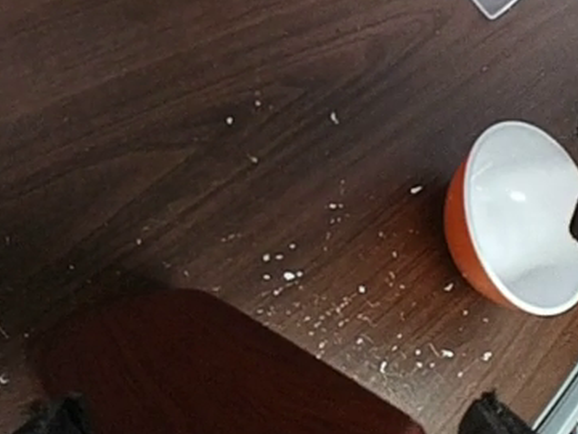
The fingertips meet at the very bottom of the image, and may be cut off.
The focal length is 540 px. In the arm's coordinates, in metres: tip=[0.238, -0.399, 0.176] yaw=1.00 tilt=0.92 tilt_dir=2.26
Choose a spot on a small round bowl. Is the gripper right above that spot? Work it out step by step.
Small round bowl: pixel (522, 219)
Spot straight below the gripper: (150, 400)
Offset right in the picture ≈ 0.228 m
Offset up in the picture ≈ 0.107 m
Picture right, in the arm's axes = (cos(yaw), sin(yaw)) = (cos(1.00), sin(1.00)) = (0.540, 0.841)
Picture up, in the arm's axes = (-sin(yaw), cos(yaw)) = (-0.841, 0.540)
Move = offset right × picture right + offset up × picture up = 0.228 × (0.540, 0.841) + 0.107 × (-0.841, 0.540) = (0.033, 0.250) m
New position = tip + move = (0.238, -0.399) + (0.033, 0.250) = (0.271, -0.149) m
Length of the move = √(0.033² + 0.250²) = 0.252 m
Lined up (within 0.02 m)? 0.252 ≥ 0.02, so no
